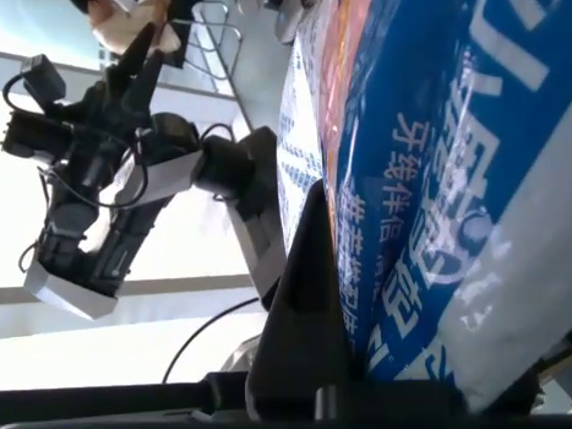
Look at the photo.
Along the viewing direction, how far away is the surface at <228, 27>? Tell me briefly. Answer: Roughly 323 centimetres.
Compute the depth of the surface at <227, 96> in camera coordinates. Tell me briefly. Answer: Around 309 centimetres.
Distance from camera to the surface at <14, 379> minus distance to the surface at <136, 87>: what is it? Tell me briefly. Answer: Roughly 111 centimetres farther from the camera.
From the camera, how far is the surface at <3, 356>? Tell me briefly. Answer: 161 centimetres from the camera.
